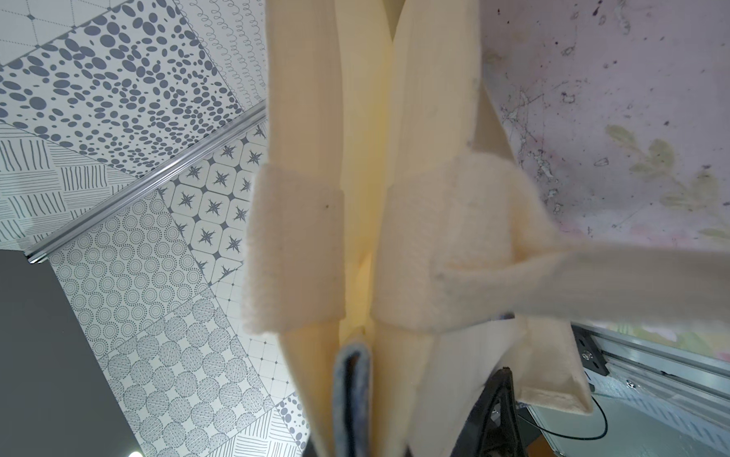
Tell me the distance between the camera and the point at column 138, row 409. I need it in centimetres. -> Around 70.2 cm.
Estimate the true distance between the point at column 615, row 86 and the point at column 138, row 409. I need it in centimetres. -> Around 107.7 cm.
How far off is the point at column 230, row 252 from whoever took this picture, in centimetres? -> Around 76.5 cm.
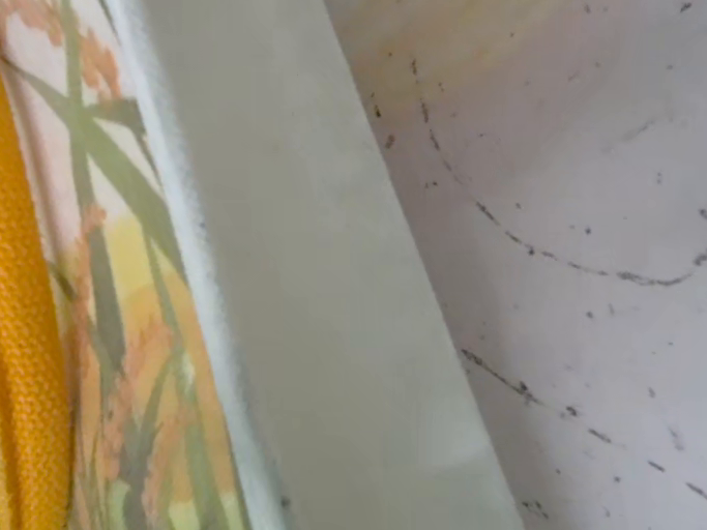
Tell me the distance between the camera and the point at column 584, row 252. I need it in centimetres. -> Around 15.8 cm.
Estimate the true distance between the point at column 170, row 523 and the point at column 175, row 443. I need it in centimetres. -> Around 1.6 cm.
How far off is the point at column 141, row 359 from whoever took this picture, in centimetres? -> Around 13.5 cm.
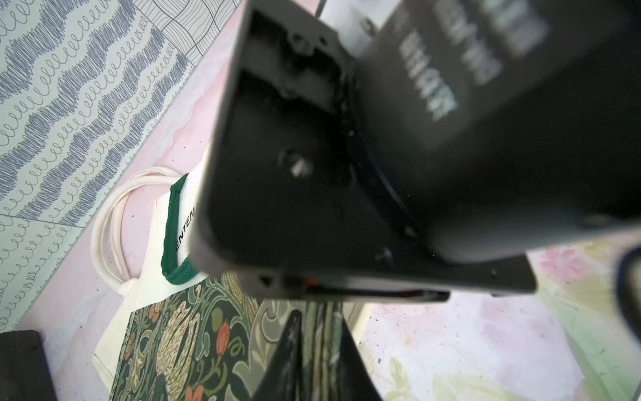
Tell me the distance between the camera and the floral cloth at column 181, row 347. I need it in centimetres. -> Around 22.4 cm.
Estimate the true distance between the floral cloth at column 181, row 347 and the point at column 124, row 61. I need it in centimetres. -> Around 48.0 cm.
How far off is the point at column 124, row 61 from whoever took this picture, in centimetres? -> Around 42.1 cm.
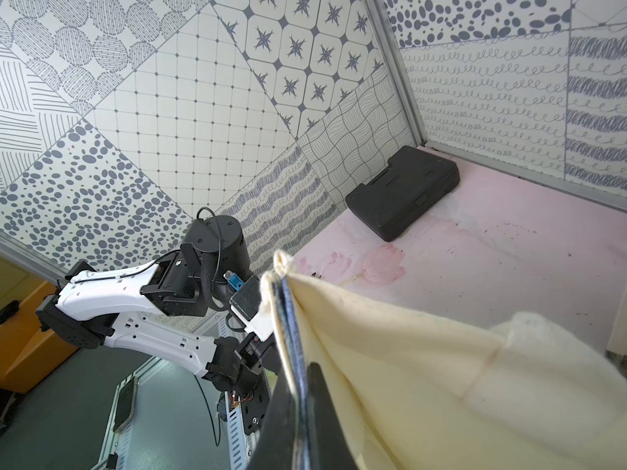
Tell me the distance between the camera and the point at column 361, row 24. I need it in centimetres. -> Around 66.2 cm.
Estimate the true distance between the point at column 15, row 53 and the point at column 303, row 427. I need it in centimetres. -> Around 75.5 cm.
How far off is the point at column 15, row 53 from whoever took this picture, in centimetres? -> Around 44.2 cm.
